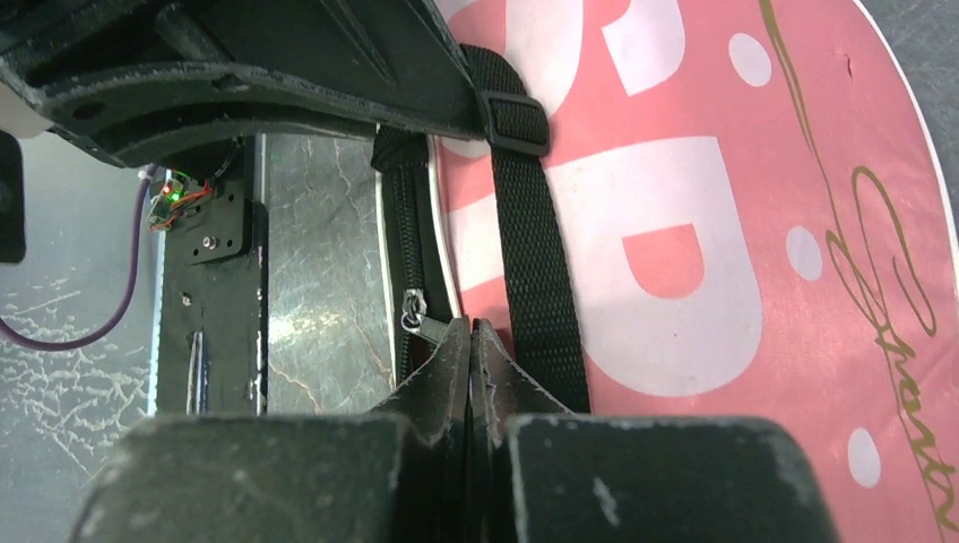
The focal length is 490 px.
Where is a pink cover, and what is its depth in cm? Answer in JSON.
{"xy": [744, 172], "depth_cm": 16.3}
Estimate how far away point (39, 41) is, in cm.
10.7
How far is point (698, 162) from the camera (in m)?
0.15
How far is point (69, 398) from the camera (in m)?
0.46
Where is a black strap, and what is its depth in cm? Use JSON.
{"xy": [547, 342], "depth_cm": 14.3}
